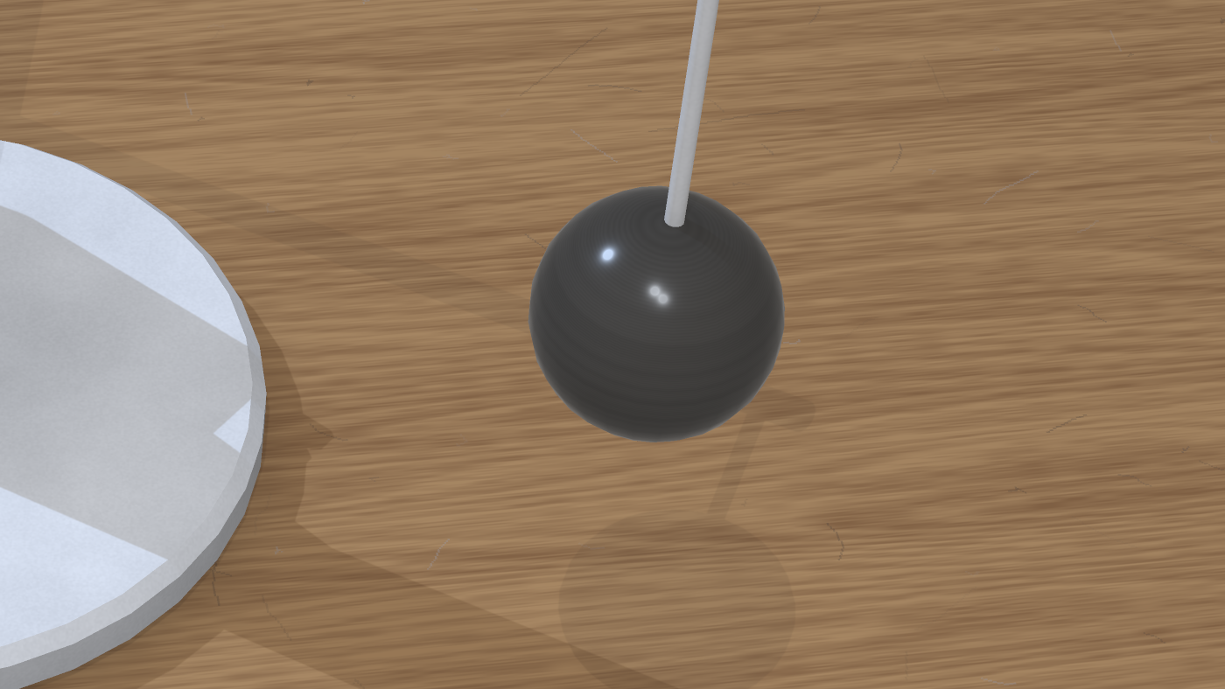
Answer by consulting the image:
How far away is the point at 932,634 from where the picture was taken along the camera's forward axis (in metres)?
0.849

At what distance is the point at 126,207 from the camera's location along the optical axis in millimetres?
892

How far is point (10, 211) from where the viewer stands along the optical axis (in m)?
0.888

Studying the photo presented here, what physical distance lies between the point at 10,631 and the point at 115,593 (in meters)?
0.023

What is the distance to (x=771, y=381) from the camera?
0.894 metres

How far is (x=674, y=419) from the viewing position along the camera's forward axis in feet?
2.212

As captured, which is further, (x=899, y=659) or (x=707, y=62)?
(x=899, y=659)

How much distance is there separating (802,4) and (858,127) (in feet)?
0.141

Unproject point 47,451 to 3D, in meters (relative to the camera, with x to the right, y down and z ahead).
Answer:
(-0.116, 0.022, 0.841)

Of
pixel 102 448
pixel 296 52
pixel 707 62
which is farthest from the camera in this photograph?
pixel 296 52

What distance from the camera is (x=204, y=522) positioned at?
0.832 meters

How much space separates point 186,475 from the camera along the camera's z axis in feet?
2.757

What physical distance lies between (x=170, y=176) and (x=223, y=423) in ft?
0.293

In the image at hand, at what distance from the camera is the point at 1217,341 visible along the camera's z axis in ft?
3.007

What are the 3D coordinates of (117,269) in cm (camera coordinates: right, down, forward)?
(-10.6, -1.6, 87.9)

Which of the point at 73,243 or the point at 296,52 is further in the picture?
the point at 296,52
